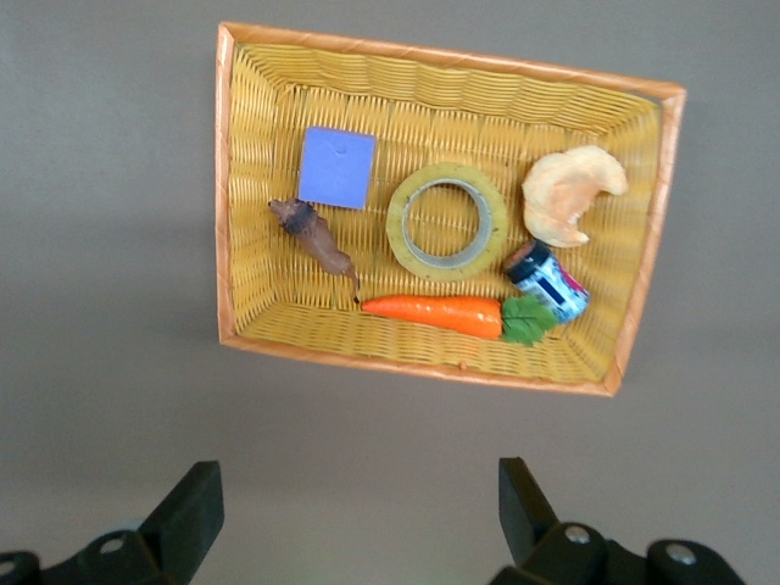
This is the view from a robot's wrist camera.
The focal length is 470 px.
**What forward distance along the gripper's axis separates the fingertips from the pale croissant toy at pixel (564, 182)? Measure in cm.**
The pale croissant toy at pixel (564, 182) is 26.8cm ahead.

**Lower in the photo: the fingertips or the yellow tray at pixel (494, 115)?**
In the photo, the fingertips appear lower than the yellow tray at pixel (494, 115).

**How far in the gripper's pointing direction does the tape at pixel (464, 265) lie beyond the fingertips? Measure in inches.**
About 11.1in along the axis.

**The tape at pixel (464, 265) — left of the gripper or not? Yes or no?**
no

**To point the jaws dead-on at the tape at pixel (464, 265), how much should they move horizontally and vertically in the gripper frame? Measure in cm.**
The in-plane displacement from the gripper axis to the tape at pixel (464, 265) amounts to 8.0cm right and 5.5cm up.

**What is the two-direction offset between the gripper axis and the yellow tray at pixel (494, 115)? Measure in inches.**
Aligning the claw with the yellow tray at pixel (494, 115) in the gripper's own frame takes 4.3in right and 7.7in up.

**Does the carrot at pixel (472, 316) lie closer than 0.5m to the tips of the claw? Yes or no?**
yes

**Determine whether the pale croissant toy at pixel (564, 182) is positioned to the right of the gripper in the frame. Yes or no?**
yes

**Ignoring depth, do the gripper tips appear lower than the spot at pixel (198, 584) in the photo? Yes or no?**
No.

